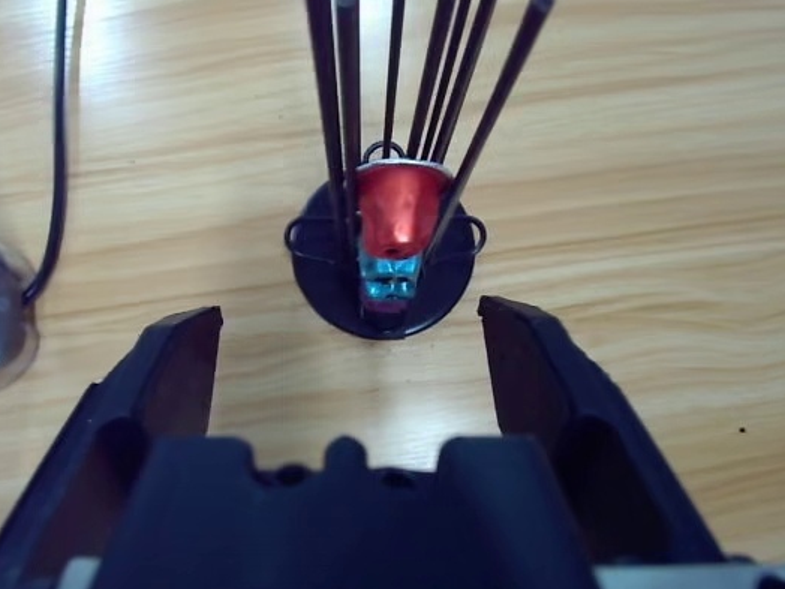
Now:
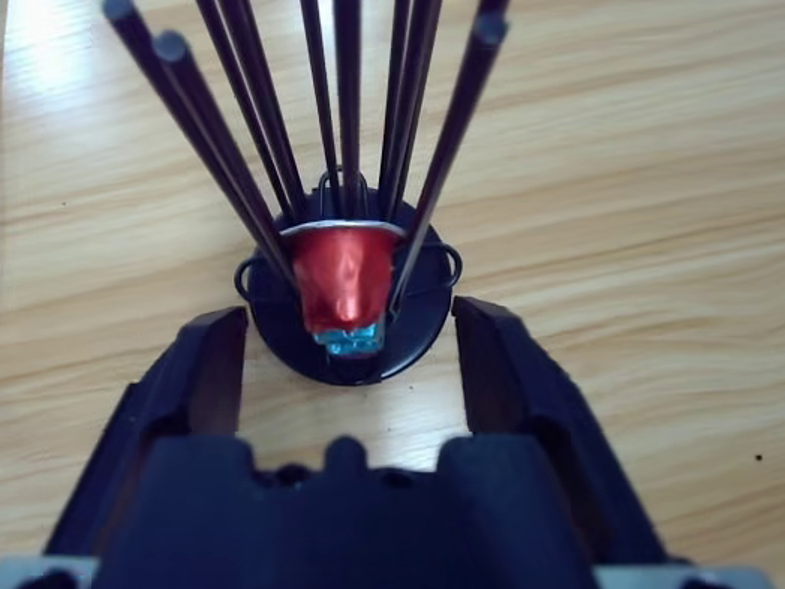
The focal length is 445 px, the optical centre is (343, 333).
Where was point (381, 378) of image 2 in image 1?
[405, 334]
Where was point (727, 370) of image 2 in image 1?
[720, 351]
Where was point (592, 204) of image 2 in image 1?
[607, 193]
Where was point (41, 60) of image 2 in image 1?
[117, 33]
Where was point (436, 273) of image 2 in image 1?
[461, 243]
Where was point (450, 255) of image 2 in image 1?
[475, 226]
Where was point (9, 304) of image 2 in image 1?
[80, 247]
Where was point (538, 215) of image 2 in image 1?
[557, 200]
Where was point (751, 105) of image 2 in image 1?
[759, 115]
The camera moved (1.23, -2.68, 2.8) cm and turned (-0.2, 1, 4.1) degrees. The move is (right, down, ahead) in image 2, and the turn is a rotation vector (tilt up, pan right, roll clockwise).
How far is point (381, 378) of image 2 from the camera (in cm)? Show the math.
In image 1: (405, 334)
Lens distortion: small
With the camera's turn undone = (405, 334) rotated by (0.2, -1, -4.1) degrees = (397, 328)
Shift in y = 328 − 378 = -50 px
Pixels from centre = 328 − 333 = -5 px
Depth = (focal length × move down − pixels from centre × move ahead) / shift = (445 × (-2.68) − (-5) × 2.8) / (-50) = (-1192.6 − (-14)) / (-50) = -1178.6 / (-50) = 23.6 cm
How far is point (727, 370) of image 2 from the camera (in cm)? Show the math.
In image 1: (720, 351)
Lens distortion: small
With the camera's turn undone = (720, 351) rotated by (0.2, -1, -4.1) degrees = (707, 323)
Shift in y = 323 − 370 = -47 px
Pixels from centre = 323 − 333 = -10 px
Depth = (focal length × move down − pixels from centre × move ahead) / shift = (445 × (-2.68) − (-10) × 2.8) / (-47) = (-1192.6 − (-28)) / (-47) = -1164.6 / (-47) = 24.8 cm
